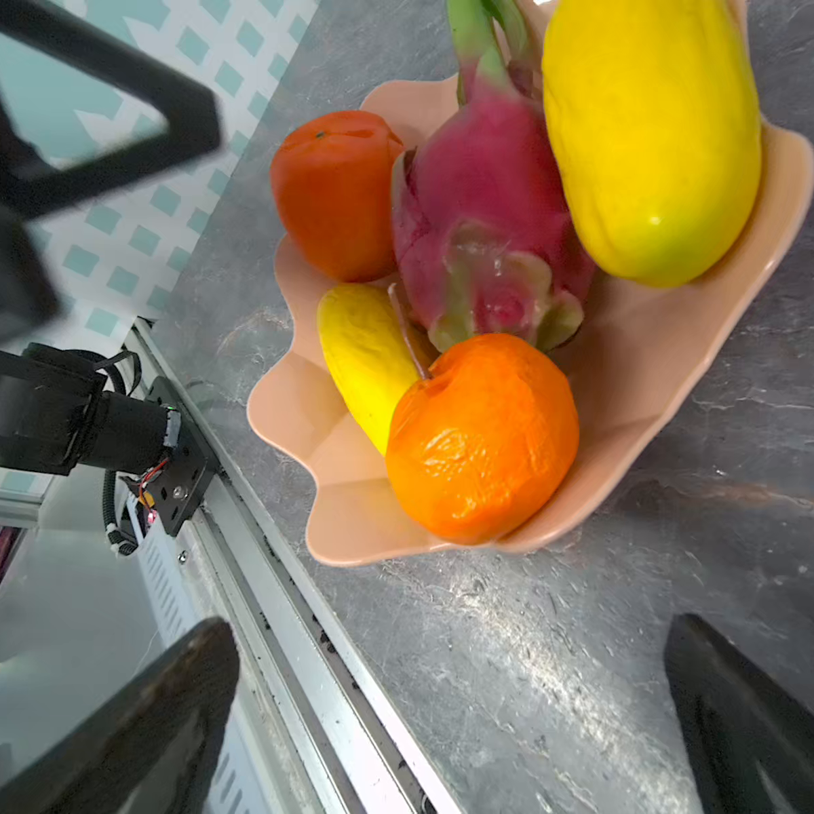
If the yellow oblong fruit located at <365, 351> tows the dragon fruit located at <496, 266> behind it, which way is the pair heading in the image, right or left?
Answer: Left
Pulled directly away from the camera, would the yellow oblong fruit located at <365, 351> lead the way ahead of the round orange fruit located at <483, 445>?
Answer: Yes
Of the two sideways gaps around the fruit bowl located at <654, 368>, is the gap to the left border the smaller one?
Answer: No
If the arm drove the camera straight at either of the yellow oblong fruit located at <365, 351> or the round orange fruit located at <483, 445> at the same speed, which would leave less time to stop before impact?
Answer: The round orange fruit
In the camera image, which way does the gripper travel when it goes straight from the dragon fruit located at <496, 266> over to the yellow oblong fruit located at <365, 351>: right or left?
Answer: Left
